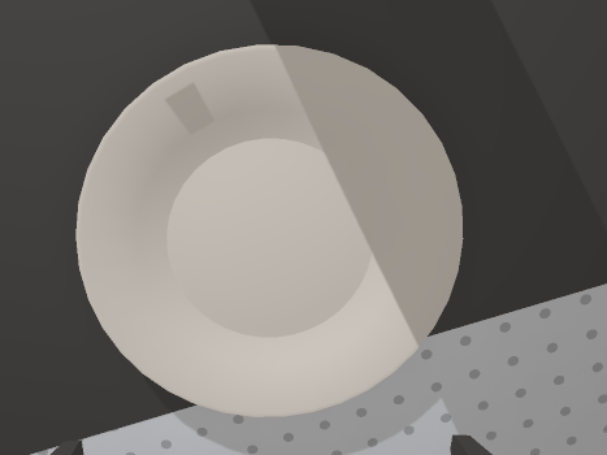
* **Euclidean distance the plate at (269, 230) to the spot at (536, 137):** 182 mm
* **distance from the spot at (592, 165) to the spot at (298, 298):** 213 mm
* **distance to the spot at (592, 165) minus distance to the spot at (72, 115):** 48 mm
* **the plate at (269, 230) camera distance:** 295 mm
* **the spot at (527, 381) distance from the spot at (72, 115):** 373 mm
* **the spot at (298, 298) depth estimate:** 309 mm
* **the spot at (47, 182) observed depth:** 274 mm
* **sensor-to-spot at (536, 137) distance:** 306 mm
